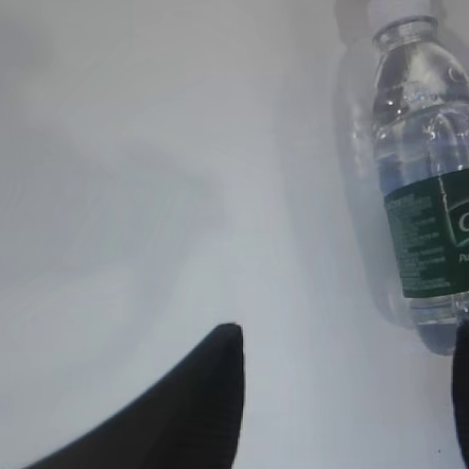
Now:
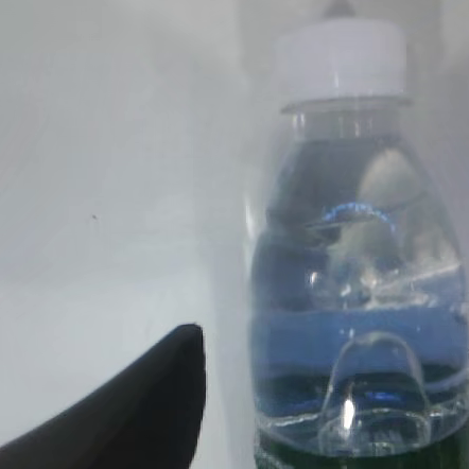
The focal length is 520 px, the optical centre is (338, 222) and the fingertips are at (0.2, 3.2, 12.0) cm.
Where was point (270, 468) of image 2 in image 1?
[400, 204]
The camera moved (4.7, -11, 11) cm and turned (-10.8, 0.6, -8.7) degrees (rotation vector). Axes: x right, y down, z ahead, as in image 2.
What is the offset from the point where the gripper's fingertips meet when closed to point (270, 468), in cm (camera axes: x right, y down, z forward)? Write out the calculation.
In image 1: (400, 204)
Lens distortion: small
Without the rotation = (400, 204) rotated by (10.8, -0.6, 8.7) degrees = (405, 114)
Disparity in y = 114 - 468 = -354 px
Pixels from centre = 114 - 222 = -108 px
Depth = (focal length · move down - pixels from centre · move ahead) / disparity = (520 · (-11) - (-108) · 11) / (-354) = (-5720 - (-1188)) / (-354) = -4532 / (-354) = 12.8 cm
Right of the camera = (x - centre x) · depth / focal length = (270 - 338) · 12.8 / 520 = -1.7 cm
Down from the camera = (y - centre y) · depth / focal length = (468 - 222) · 12.8 / 520 = 6.1 cm
From the fingertips = (right, down, depth) - fingertips = (-1.7, 6.1, 12.8) - (0.2, 3.2, 12.0) = (-1.9, 2.9, 0.8) cm
Would the fingertips close on that exact spot? no
